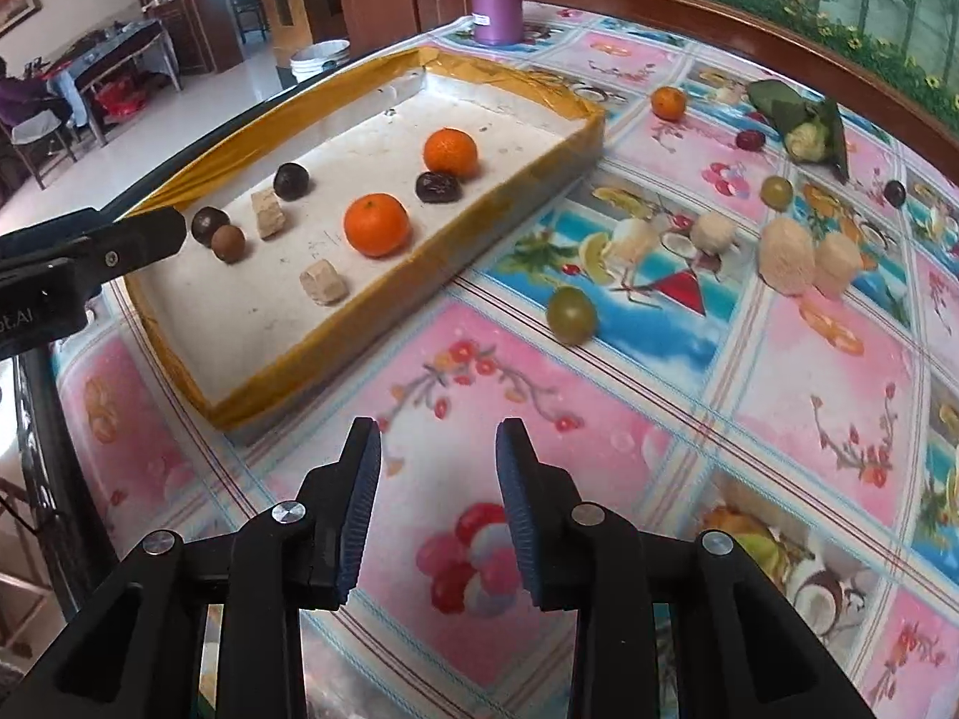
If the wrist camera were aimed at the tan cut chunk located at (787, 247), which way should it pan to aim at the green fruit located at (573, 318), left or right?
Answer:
Left
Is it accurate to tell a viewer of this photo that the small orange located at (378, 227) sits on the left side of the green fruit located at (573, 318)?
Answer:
Yes
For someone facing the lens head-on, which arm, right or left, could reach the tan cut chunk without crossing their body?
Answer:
Left
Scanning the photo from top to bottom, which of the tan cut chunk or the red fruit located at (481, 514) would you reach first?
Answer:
The tan cut chunk
